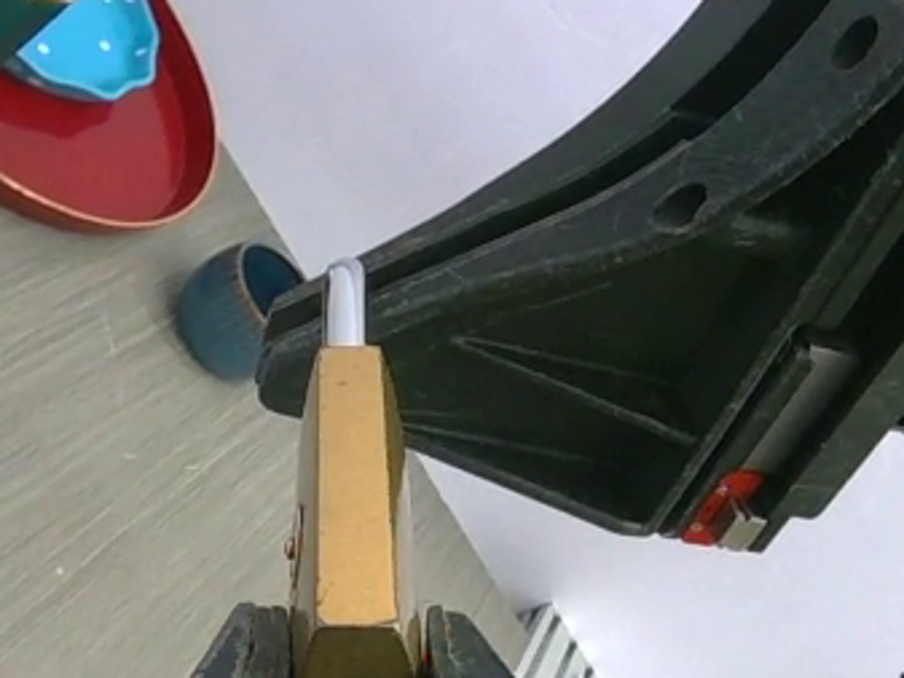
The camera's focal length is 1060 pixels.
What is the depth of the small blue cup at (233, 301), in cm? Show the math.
Actual size ~ 9.1 cm
Edge pixels: (202, 365), (262, 245)
Size in pixels = sqrt((262 - 202)**2 + (365 - 245)**2) = 134 px
Distance from the camera = focal length * actual size / size in pixels = 1060 * 9.1 / 134 = 72.0 cm
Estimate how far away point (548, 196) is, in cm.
18.6
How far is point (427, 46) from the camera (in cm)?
78.1
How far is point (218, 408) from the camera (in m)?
0.698
